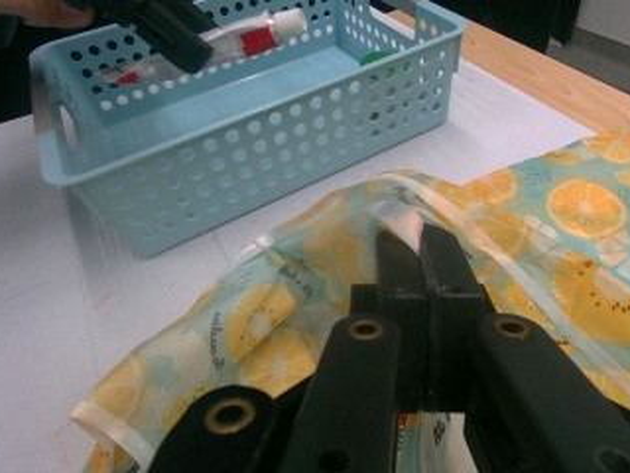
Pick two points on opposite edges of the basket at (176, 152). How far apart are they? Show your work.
Real size ≈ 28.1 cm
Edges: (42, 164), (457, 56)
Size in the image = sqrt((457 - 42)^2 + (164 - 56)^2) = 429 px
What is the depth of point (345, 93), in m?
0.290
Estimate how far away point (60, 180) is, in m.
0.227
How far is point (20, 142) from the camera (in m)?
0.403
